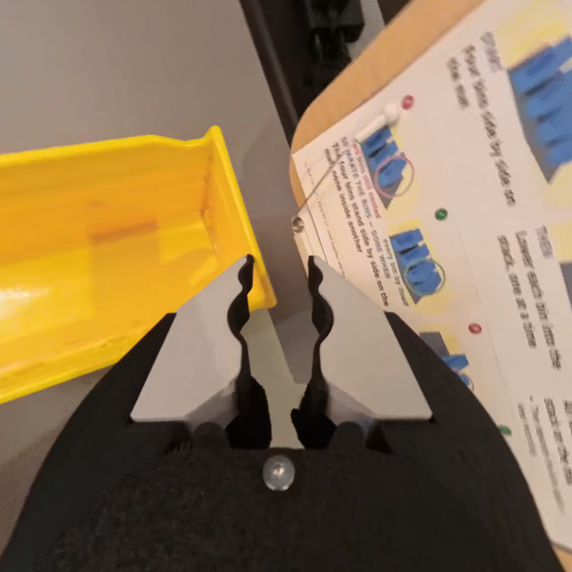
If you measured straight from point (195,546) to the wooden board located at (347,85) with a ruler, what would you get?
Looks like 8.5 inches.
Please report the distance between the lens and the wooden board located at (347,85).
I'd estimate 6.7 inches.
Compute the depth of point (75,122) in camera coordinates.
Roughly 12.0 inches from the viewpoint.
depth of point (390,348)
The depth is 3.2 inches.
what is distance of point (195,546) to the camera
Roughly 1.6 inches from the viewpoint.
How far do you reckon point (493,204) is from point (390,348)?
I get 4.3 inches.
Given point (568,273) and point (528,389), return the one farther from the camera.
Point (528,389) is further away.
